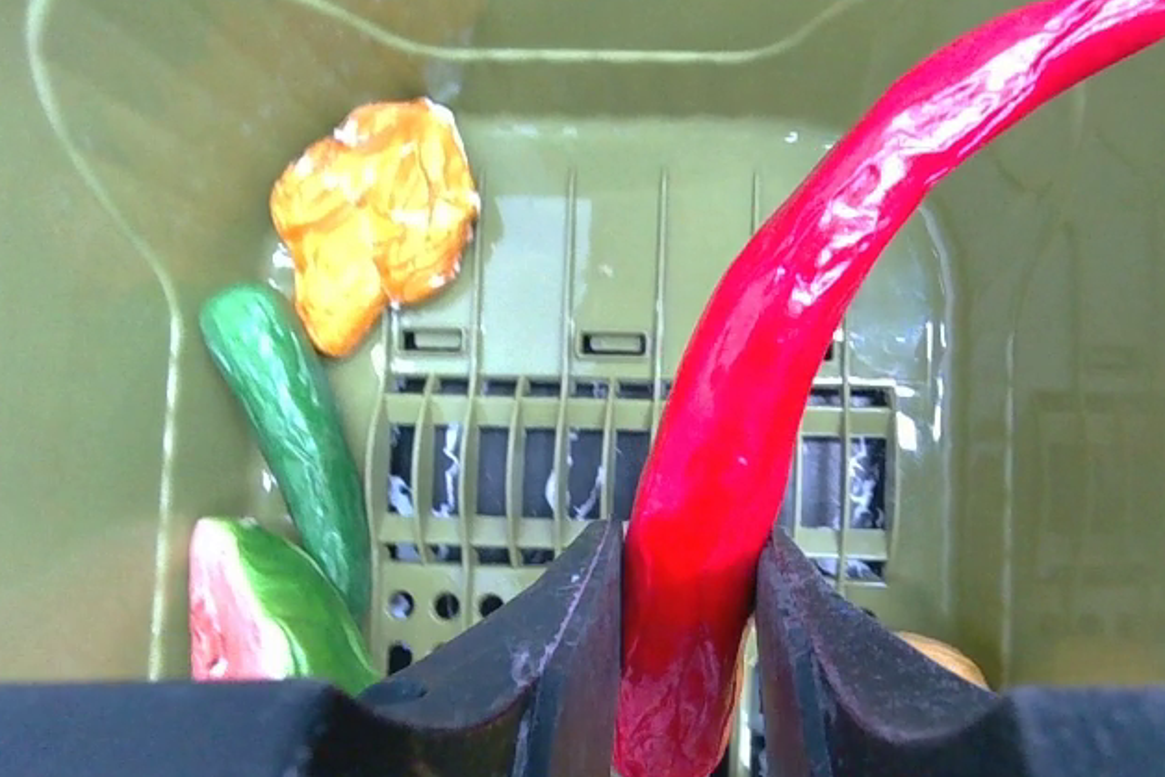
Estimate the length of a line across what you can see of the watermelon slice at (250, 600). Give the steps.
Physical size ≈ 4.7 cm
Edge pixels: (188, 596), (346, 608)
Size in pixels = √((346 - 188)² + (608 - 596)²) = 158 px
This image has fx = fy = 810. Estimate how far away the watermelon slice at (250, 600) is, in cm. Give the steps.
Distance = focal length · physical size / size in pixels = 810 · 4.7 / 158 = 24.1 cm
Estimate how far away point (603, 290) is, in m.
0.28
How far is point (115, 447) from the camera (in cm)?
22.0
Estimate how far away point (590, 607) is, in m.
0.10
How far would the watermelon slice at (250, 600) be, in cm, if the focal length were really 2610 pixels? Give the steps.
Distance = focal length · physical size / size in pixels = 2610 · 4.7 / 158 = 77.6 cm
